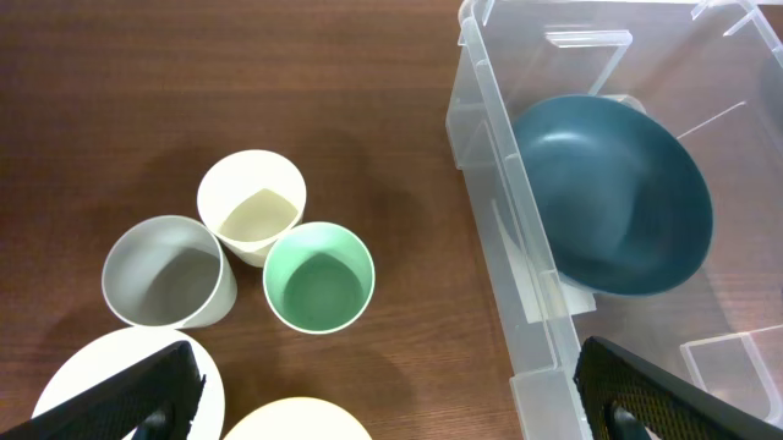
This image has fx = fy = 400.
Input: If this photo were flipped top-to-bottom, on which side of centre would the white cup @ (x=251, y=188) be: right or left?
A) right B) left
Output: B
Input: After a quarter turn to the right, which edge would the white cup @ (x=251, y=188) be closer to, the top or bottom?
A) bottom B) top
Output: B
